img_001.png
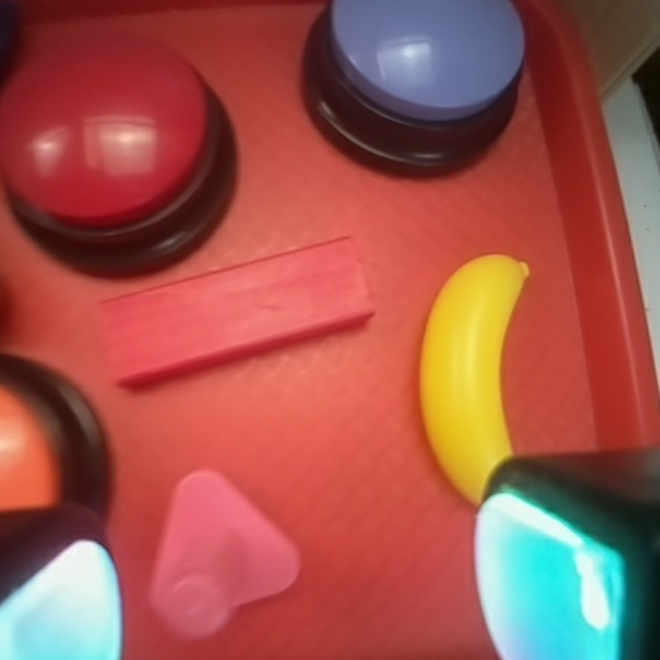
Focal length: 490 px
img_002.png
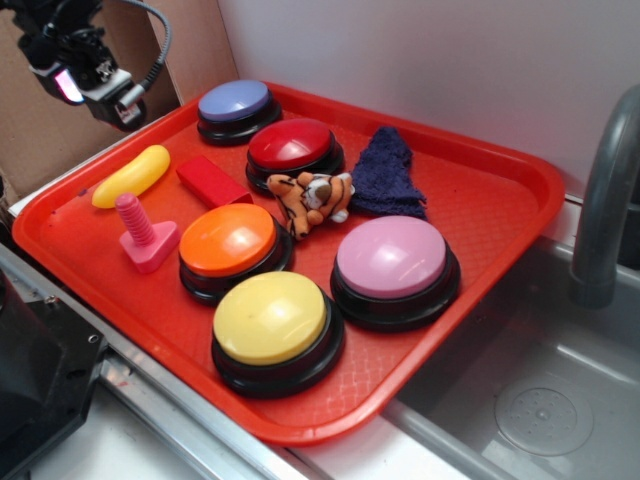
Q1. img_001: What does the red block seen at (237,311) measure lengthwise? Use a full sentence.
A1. Physically, the red block seen at (237,311) is about 9.1cm in length.

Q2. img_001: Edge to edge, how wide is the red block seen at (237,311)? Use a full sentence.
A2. The breadth of the red block seen at (237,311) is about 3.1cm.

